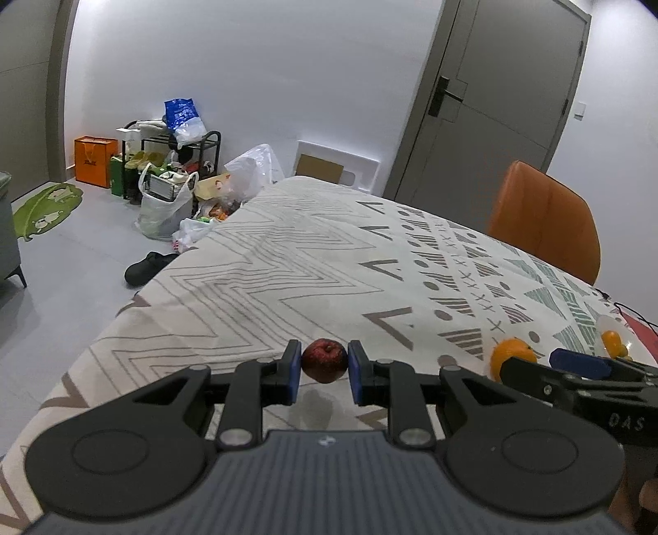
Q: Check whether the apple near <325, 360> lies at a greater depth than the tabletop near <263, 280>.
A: no
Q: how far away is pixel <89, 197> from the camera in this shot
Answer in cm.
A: Roughly 158.4 centimeters.
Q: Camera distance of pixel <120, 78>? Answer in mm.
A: Approximately 1392 millimeters.
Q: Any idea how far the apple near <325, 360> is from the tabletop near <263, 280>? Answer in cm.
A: About 12.6 centimeters apart.
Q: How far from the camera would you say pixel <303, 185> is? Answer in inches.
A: Maybe 17.5 inches.
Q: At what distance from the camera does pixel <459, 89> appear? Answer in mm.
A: The depth is 1275 millimeters.
